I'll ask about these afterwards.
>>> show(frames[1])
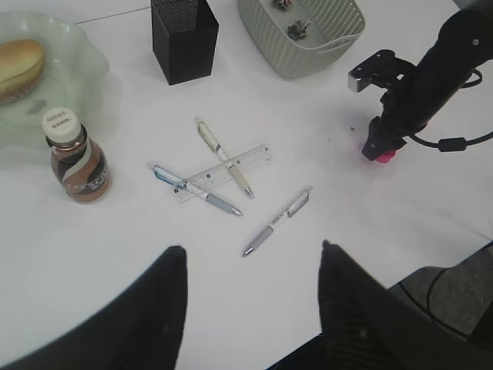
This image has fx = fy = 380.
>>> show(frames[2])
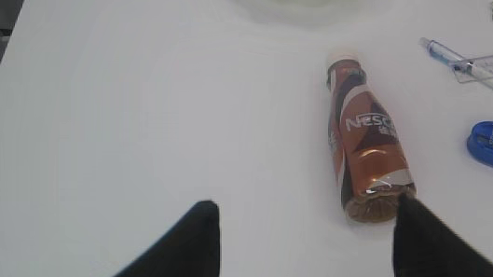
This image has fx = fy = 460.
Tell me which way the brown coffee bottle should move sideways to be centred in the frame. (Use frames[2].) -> Left.
